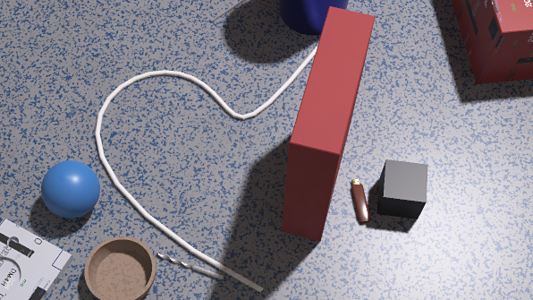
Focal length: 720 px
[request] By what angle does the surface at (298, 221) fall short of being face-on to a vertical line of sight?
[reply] 90°
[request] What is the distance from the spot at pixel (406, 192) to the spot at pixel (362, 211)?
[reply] 0.051 m
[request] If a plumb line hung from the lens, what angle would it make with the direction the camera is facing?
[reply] 29°
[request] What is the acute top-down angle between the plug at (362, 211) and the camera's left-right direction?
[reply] 81°
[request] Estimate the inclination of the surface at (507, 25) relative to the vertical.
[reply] 90°
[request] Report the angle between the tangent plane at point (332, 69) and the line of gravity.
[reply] 90°
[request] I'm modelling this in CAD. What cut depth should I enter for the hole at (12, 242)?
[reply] 0.005 m
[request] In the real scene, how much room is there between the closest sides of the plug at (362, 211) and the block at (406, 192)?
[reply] 0.008 m
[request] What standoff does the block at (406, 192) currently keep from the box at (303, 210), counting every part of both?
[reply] 0.043 m
